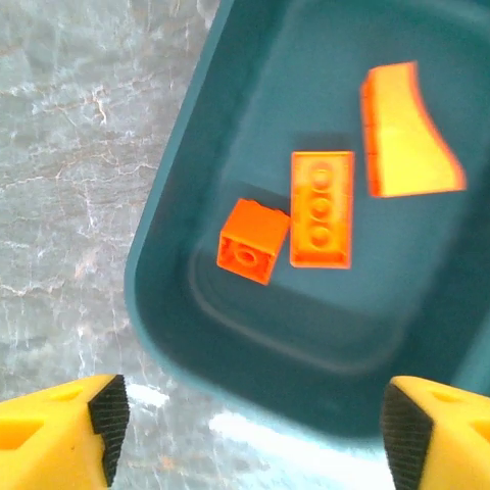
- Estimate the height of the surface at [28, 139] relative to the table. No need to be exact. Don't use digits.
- Zero centimetres.
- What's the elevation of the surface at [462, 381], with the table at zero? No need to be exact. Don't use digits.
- Six centimetres.
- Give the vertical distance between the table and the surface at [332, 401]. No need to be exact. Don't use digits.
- Four centimetres.
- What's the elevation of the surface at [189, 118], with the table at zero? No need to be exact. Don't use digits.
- Seven centimetres.
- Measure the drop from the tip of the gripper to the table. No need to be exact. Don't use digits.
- Fifteen centimetres.
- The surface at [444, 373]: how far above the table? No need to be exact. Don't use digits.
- Four centimetres.
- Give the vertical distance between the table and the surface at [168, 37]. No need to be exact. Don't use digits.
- Zero centimetres.
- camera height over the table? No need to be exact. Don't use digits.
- Twenty-four centimetres.
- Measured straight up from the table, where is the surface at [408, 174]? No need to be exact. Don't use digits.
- Three centimetres.
